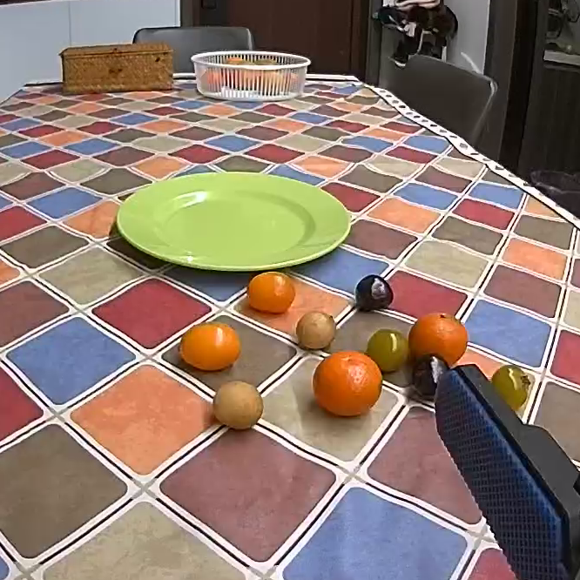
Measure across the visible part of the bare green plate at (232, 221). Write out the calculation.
True size ≈ 21.9 cm
Edge pixels: (116, 217), (350, 226)
Size in the image = √((350 − 116)² + (226 − 217)²) = 234 px
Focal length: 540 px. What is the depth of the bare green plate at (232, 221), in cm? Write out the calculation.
Depth = focal length × true size ÷ size in the image = 540 × 21.9 ÷ 234 = 50.5 cm
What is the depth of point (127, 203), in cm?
53.0
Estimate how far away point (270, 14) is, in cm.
256.3
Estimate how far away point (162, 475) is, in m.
0.252
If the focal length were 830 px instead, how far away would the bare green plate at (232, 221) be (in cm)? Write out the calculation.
Depth = focal length × true size ÷ size in the image = 830 × 21.9 ÷ 234 = 77.7 cm
